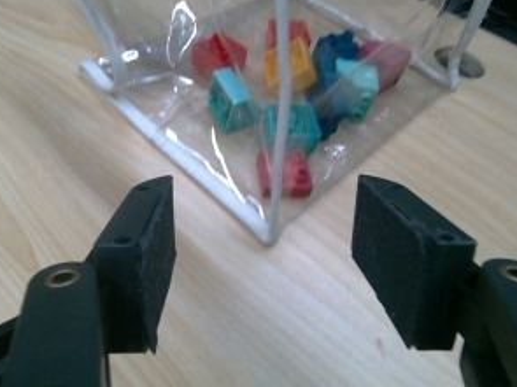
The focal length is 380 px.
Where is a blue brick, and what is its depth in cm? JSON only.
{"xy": [232, 102], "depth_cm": 25.2}
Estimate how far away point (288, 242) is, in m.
0.230
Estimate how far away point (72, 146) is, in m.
0.252
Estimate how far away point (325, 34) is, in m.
0.365
